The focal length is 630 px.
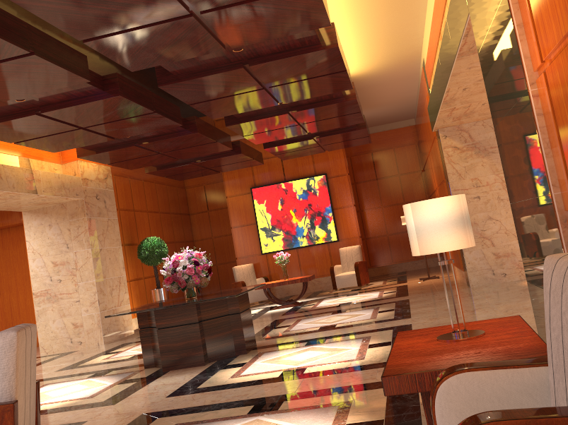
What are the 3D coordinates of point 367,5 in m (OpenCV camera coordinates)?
(1.12, -2.78, 8.27)

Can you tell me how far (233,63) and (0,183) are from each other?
4.49 m

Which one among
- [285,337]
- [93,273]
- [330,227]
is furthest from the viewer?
[330,227]

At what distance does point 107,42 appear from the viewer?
5.67m

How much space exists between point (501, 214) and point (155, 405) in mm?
7000

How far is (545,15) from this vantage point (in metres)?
3.06

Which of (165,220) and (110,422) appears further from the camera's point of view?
(165,220)

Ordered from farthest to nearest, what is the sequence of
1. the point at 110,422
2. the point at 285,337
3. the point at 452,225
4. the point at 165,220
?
the point at 165,220, the point at 285,337, the point at 110,422, the point at 452,225

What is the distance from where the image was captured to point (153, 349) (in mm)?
7810

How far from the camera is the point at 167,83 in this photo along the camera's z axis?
23.9 ft

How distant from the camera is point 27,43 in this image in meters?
5.57

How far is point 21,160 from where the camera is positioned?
10.7 meters

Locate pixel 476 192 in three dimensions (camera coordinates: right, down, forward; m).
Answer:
(3.24, -0.34, 10.54)

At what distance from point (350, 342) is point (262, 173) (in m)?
9.39

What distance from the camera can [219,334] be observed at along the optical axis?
7.55 m

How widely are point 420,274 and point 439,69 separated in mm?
8276

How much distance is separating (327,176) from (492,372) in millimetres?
13495

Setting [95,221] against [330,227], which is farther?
[330,227]

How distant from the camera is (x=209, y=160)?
13235mm

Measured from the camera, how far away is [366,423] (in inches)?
155

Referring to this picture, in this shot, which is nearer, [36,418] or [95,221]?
[36,418]

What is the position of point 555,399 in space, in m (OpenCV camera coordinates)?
(0.89, 0.61, 2.08)

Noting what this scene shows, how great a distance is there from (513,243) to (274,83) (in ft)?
16.7
